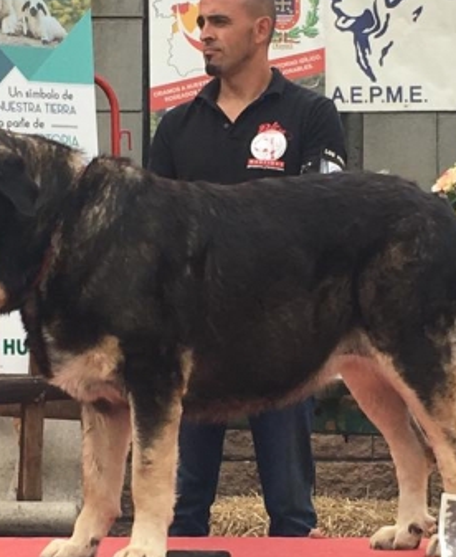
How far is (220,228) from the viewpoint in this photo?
3.53 meters

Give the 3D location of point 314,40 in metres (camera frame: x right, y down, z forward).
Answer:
(0.47, -1.28, 7.75)

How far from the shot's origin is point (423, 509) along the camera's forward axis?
12.7 feet

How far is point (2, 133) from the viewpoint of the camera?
3.40 m

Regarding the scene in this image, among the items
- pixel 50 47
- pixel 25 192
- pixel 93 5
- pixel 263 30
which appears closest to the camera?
pixel 25 192

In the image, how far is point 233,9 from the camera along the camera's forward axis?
14.8 feet

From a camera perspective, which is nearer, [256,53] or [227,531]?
[256,53]

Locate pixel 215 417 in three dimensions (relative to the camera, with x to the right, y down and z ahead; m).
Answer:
(-0.03, 0.35, 3.63)

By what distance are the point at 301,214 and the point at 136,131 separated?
5601 mm

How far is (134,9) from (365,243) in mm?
5875

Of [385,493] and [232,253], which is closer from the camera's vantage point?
[232,253]

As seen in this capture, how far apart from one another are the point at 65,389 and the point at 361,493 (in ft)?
11.4

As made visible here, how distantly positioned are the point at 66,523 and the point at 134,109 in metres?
3.56

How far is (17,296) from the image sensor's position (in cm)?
335

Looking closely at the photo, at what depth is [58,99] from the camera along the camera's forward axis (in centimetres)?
740

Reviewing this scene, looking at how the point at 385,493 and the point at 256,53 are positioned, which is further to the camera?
the point at 385,493

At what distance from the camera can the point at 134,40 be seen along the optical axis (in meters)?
9.15

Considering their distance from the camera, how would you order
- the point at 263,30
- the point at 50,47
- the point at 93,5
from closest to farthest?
the point at 263,30 < the point at 50,47 < the point at 93,5

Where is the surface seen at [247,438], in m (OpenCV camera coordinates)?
(0.09, 0.75, 6.71)

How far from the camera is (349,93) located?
7.89 m

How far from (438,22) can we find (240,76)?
143 inches

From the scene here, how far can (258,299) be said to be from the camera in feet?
11.6

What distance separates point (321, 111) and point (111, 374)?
64.3 inches
